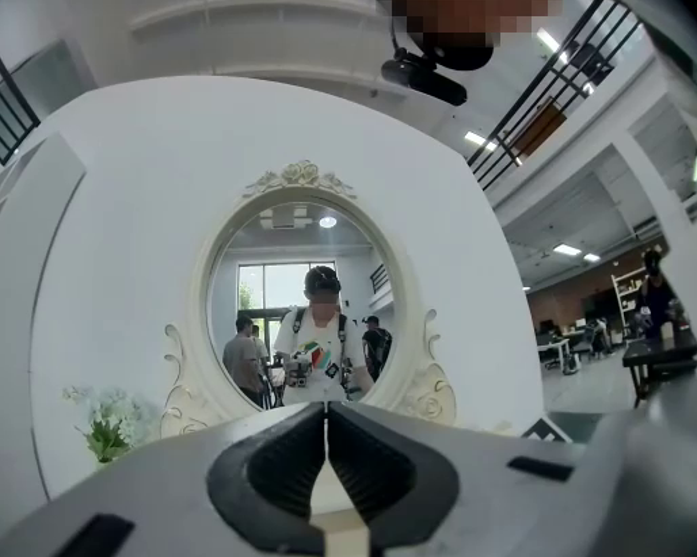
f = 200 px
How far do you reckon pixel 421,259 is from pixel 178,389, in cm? 66.4
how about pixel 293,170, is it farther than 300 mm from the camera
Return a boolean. true
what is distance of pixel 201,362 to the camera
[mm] 317
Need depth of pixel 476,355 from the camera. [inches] 20.1
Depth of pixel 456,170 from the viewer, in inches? 36.4
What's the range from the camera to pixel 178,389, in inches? 11.3
